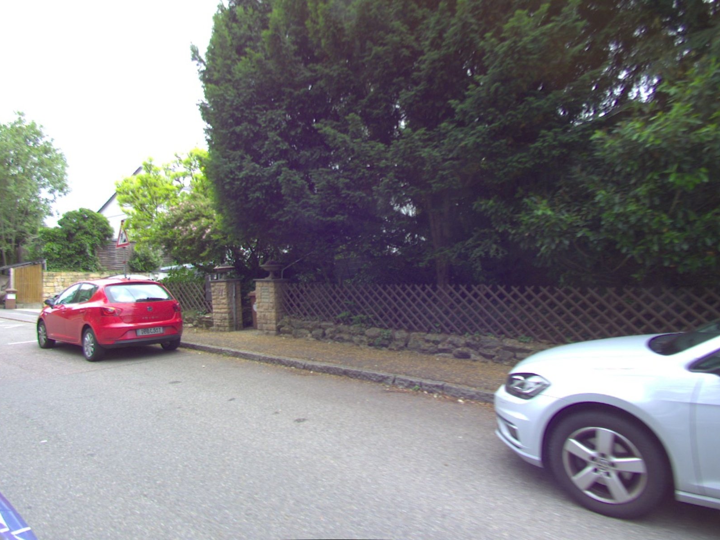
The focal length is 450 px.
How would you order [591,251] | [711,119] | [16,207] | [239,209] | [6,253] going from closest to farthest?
[711,119]
[591,251]
[239,209]
[16,207]
[6,253]

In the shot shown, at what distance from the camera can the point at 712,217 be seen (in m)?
4.84

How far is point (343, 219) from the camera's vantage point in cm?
738

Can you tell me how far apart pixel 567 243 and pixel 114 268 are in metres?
25.1

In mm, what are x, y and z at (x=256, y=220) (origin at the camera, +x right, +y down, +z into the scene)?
(-2023, -934, 8654)

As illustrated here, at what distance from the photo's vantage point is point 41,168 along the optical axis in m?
25.3

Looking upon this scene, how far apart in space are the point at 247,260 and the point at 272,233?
18.1 ft

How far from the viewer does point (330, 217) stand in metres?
7.35

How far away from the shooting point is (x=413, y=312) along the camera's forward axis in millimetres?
7545

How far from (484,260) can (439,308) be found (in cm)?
111

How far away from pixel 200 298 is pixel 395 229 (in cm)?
639

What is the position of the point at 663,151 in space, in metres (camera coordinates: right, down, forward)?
(3.10, -1.18, 4.72)

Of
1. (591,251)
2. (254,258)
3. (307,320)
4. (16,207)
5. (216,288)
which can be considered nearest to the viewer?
(591,251)

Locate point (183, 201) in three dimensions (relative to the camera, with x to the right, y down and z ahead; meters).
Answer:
(-5.05, -1.90, 12.63)

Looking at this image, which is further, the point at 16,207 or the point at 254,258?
the point at 16,207

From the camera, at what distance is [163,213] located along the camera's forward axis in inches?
525

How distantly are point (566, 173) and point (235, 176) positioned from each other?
5.33 meters

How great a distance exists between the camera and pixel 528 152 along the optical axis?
5.71 m

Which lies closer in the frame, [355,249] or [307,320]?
[355,249]

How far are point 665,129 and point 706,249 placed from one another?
55.6 inches

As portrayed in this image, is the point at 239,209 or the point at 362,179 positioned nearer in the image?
the point at 362,179

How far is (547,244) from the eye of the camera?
20.1 ft

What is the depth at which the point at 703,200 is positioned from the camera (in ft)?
16.2
